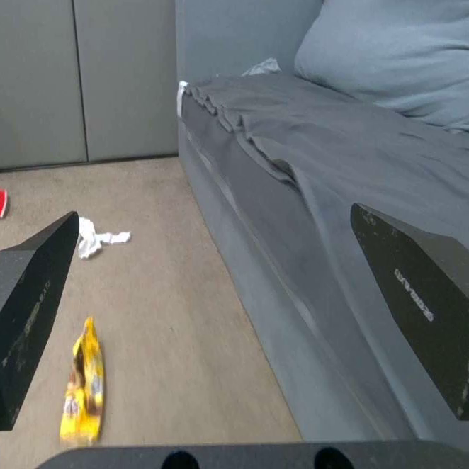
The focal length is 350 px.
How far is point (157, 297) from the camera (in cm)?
76.0
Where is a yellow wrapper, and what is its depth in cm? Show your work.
Position in the image: (83, 404)
Opposite edges: (69, 379), (103, 385)
Span in pixels = sqrt((103 - 69)^2 + (385 - 379)^2) = 35 px
Physical span ≈ 5.9 cm
Distance from the camera = focal length * physical span / span in pixels = 350 * 5.9 / 35 = 59.0 cm
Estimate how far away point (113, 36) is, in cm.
122.5
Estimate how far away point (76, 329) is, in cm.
67.5
